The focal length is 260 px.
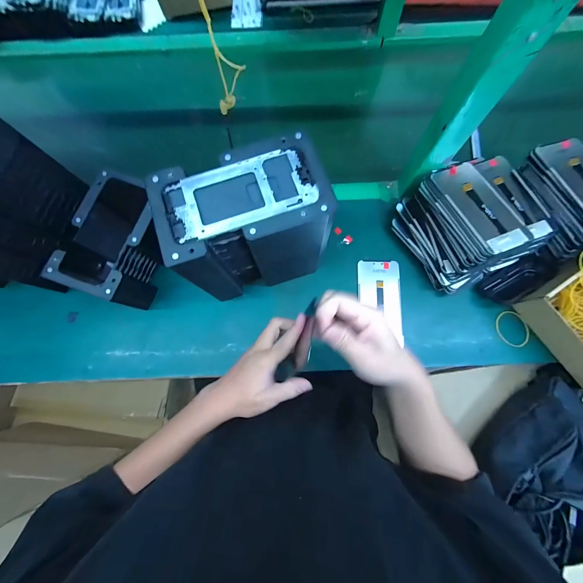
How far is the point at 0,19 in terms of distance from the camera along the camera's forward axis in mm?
554

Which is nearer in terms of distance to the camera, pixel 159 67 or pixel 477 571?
pixel 477 571

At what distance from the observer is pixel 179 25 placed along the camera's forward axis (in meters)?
0.609

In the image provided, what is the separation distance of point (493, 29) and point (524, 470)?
551 millimetres

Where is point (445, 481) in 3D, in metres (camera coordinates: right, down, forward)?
(0.170, 0.210, 0.287)

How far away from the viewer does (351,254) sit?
47.2 cm

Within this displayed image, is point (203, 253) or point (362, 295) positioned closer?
point (203, 253)

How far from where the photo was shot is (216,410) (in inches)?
13.11

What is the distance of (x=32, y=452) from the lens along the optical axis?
20.51 inches

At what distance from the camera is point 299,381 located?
0.301m

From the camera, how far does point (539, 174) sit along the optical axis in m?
0.414

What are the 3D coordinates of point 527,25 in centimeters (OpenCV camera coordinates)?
(20.7, -23.3, 22.8)

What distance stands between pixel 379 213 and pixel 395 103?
17.10 inches

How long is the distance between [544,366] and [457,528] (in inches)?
14.45

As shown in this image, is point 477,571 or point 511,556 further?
point 511,556

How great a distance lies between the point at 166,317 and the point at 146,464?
219 millimetres

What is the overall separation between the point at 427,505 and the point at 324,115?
0.874 meters

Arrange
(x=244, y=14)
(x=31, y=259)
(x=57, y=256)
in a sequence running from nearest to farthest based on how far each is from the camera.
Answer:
(x=57, y=256) → (x=31, y=259) → (x=244, y=14)

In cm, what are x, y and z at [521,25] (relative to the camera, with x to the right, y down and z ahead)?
(20.3, -23.4, 22.8)

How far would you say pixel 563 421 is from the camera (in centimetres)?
37.9

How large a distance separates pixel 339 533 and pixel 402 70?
0.892 metres

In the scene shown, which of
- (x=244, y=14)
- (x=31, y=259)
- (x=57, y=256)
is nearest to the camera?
(x=57, y=256)

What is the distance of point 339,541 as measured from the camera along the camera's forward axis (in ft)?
0.698
